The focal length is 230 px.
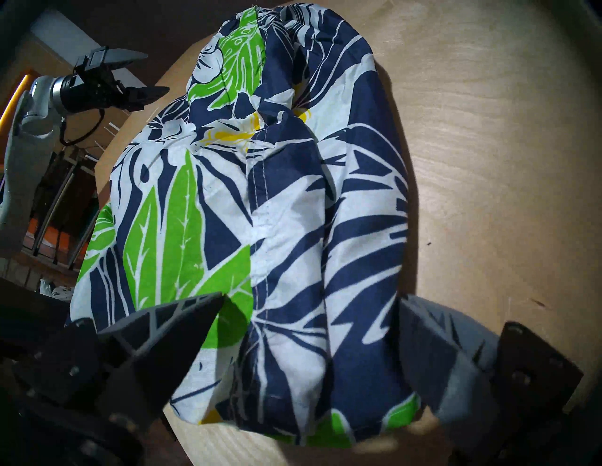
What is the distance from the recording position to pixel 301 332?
0.288ft

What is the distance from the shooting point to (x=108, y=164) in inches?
22.42

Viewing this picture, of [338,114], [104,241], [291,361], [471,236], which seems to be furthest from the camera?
[104,241]

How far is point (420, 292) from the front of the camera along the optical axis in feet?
0.35

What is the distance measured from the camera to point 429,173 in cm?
12.8

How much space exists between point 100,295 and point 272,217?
0.564ft

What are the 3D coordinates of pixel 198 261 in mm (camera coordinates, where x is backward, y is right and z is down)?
(-120, -53, 16)

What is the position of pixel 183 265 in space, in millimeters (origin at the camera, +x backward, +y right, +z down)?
(-122, -62, 19)

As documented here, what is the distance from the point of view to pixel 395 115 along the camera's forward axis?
0.15 metres

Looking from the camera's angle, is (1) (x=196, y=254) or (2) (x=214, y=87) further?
(2) (x=214, y=87)

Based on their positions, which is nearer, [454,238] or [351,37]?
[454,238]

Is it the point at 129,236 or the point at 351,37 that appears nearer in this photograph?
the point at 129,236

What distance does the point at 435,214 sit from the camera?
11.8 cm

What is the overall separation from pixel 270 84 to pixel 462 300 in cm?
20.2

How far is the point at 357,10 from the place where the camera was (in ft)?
0.82

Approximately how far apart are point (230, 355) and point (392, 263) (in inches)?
3.32

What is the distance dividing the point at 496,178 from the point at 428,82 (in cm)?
9.5

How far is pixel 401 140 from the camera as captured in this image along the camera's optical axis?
14.5 centimetres

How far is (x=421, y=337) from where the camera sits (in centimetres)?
6.8

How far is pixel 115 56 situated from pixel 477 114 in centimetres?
42.4

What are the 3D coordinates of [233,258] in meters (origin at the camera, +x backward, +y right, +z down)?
(-0.115, -0.032, 0.014)

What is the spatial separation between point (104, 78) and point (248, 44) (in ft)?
0.84

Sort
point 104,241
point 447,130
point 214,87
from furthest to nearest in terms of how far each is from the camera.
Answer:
point 214,87, point 104,241, point 447,130
